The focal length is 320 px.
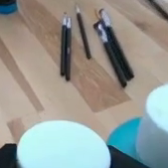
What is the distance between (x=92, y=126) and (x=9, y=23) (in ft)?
0.739

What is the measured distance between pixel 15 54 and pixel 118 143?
0.304m

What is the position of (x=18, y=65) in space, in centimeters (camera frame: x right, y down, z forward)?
(-8.1, -2.3, 39.3)

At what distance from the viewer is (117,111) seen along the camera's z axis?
34.3 cm

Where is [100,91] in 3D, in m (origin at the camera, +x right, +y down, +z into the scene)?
(0.017, 0.009, 0.365)

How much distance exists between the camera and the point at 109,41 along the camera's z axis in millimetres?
430

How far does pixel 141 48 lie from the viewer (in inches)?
16.92

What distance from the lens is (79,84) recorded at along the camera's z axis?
0.373m

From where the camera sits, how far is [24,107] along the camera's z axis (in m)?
0.339

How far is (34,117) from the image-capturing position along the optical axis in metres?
0.330

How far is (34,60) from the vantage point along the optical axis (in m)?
0.403

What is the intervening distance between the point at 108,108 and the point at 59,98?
2.11 inches

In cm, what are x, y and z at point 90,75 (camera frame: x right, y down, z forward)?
(0.7, -1.0, 38.6)

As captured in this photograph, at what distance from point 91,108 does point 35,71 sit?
8.9cm

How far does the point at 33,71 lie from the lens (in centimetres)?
38.6

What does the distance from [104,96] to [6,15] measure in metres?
0.221

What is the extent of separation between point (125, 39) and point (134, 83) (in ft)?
0.286

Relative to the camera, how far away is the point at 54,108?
34.2 centimetres
